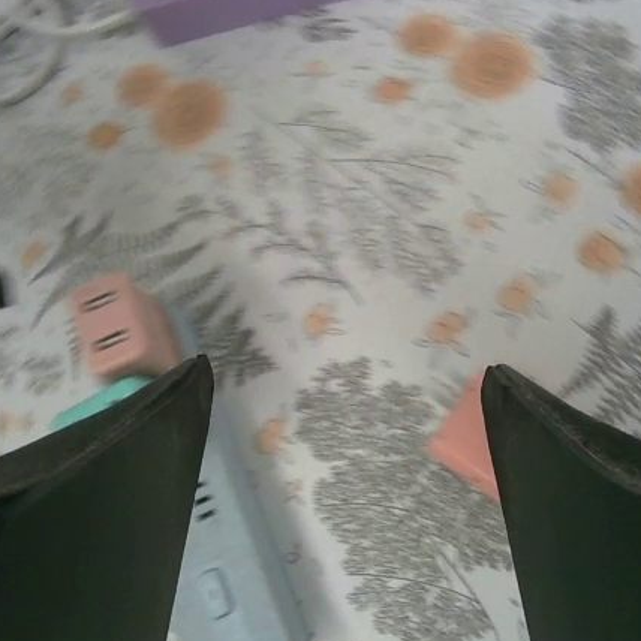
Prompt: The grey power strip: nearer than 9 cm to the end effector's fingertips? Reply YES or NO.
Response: NO

